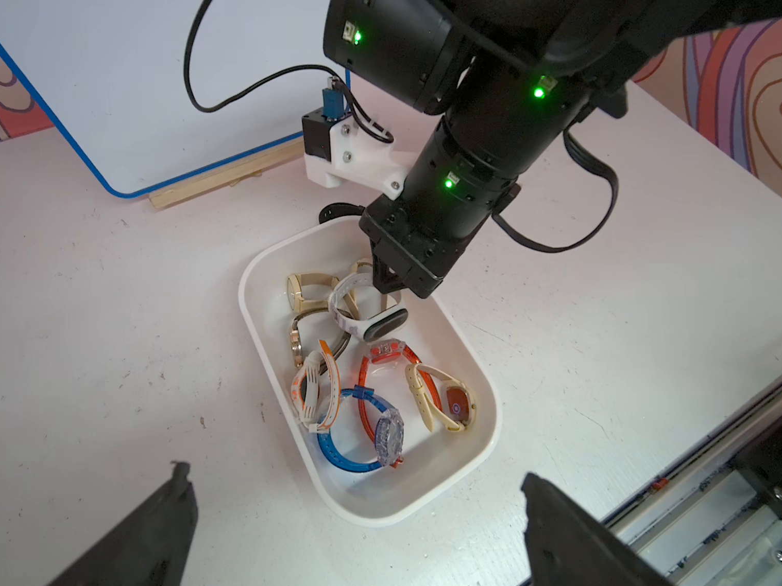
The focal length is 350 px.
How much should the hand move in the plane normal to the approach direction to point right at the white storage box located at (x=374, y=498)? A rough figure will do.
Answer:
right: 18 mm, then down: 184 mm
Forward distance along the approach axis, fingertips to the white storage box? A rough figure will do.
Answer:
131 mm
